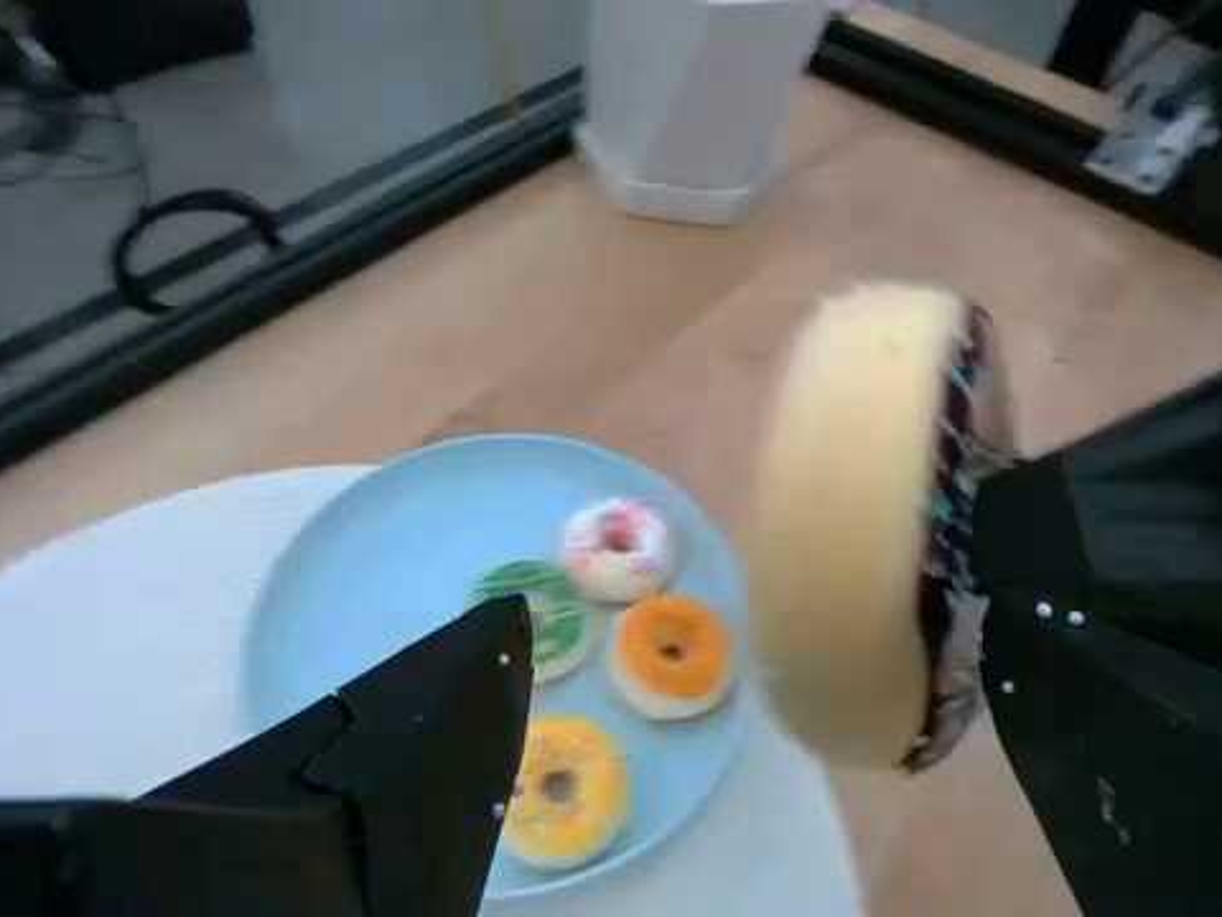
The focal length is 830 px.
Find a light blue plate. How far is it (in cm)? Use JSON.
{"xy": [467, 505], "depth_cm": 35.6}
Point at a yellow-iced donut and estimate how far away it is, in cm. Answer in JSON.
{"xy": [574, 798], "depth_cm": 27.7}
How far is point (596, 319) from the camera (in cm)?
45.2
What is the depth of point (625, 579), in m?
0.33
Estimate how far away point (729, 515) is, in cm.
37.9
